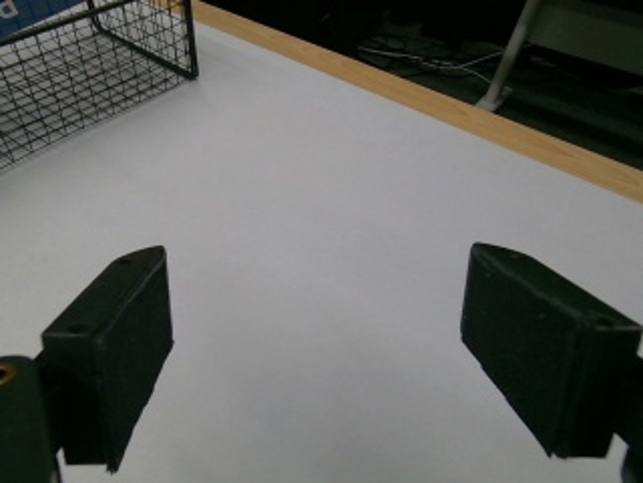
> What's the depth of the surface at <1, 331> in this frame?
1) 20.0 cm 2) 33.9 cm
1
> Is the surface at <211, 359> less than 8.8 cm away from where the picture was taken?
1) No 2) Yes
1
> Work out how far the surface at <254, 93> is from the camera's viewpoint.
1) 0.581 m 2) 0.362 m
2
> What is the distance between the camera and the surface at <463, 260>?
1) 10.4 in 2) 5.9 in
1
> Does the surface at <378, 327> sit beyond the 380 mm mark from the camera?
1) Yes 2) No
2
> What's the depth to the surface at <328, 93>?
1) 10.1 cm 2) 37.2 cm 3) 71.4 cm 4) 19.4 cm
2
